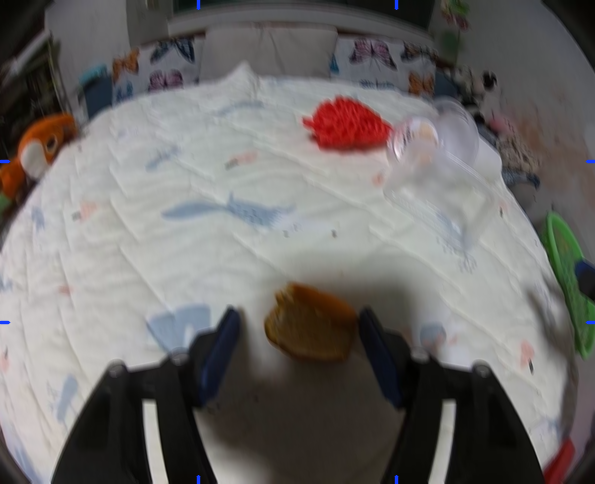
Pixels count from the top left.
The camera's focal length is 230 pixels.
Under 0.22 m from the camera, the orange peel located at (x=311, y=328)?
Yes.
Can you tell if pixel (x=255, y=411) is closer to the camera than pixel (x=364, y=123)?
Yes.
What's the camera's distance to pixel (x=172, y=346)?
About 0.107 m.
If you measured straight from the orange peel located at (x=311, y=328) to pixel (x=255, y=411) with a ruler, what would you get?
About 0.053 m.
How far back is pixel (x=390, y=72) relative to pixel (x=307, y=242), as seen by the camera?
About 0.625 m.
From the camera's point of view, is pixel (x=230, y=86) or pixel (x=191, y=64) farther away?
Pixel (x=191, y=64).
